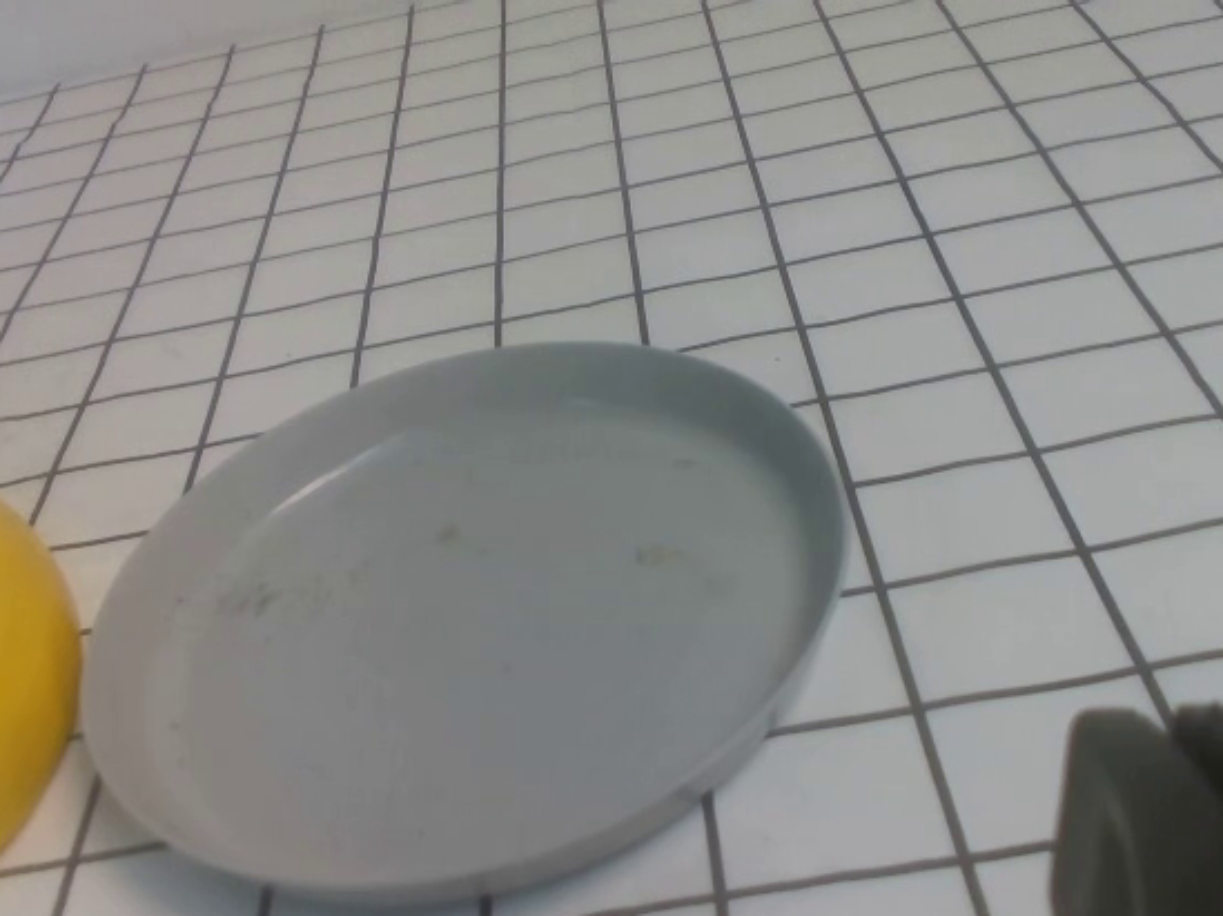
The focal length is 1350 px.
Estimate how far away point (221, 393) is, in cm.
45.8
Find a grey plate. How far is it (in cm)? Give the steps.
Location: (482, 605)
Edges: (96, 770), (839, 487)
Size in pixels = sqrt((839 - 96)**2 + (770 - 487)**2) = 795 px
Physical size ~ 18.6 cm
Distance = focal length * physical size / size in pixels = 1350 * 18.6 / 795 = 31.6 cm
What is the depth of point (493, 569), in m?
0.356
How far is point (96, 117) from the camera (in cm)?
69.3
